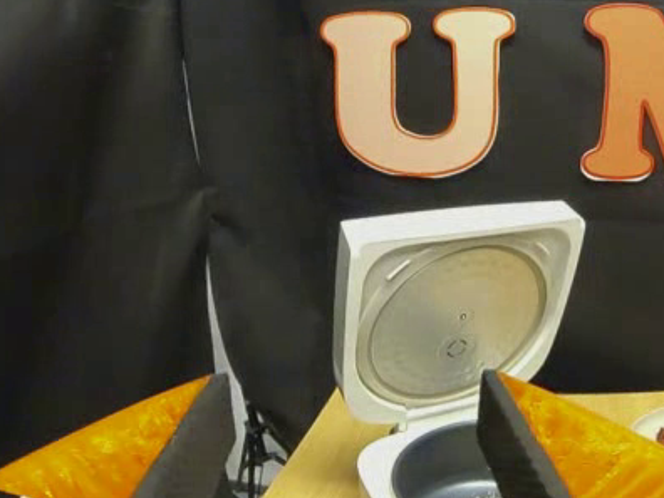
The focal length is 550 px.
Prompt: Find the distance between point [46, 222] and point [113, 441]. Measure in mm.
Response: 680

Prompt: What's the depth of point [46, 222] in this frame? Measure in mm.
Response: 690

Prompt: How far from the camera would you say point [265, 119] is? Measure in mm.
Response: 949

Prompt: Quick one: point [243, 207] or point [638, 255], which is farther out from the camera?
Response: point [243, 207]

